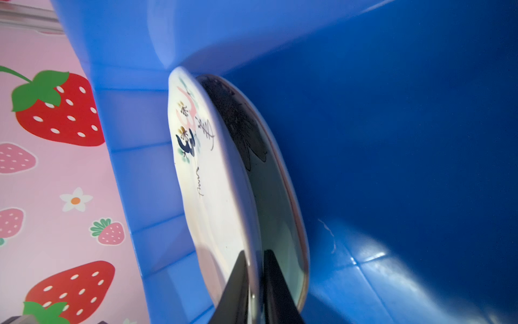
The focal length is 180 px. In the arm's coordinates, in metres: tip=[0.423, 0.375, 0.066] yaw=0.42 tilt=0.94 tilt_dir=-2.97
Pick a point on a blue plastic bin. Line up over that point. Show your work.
Blue plastic bin: pixel (382, 88)
Where the gripper would land: (303, 230)
Offset right in the image ≈ 0.034 m
Offset up in the image ≈ 0.079 m
Image right, in the arm's axes = (cos(yaw), sin(yaw)) = (cos(0.42), sin(0.42)) = (0.913, 0.408)
Image up, in the arm's axes = (-sin(yaw), cos(yaw)) = (-0.408, 0.913)
Move = offset right × image right + offset up × image up = 0.034 × (0.913, 0.408) + 0.079 × (-0.408, 0.913) = (-0.001, 0.086) m
Goal = tip + move = (0.423, 0.375) + (-0.001, 0.086) = (0.422, 0.461) m
Distance to move = √((-0.001)² + 0.086²) = 0.086 m
Lined up to begin with (within 0.02 m)? 0.086 ≥ 0.02, so no
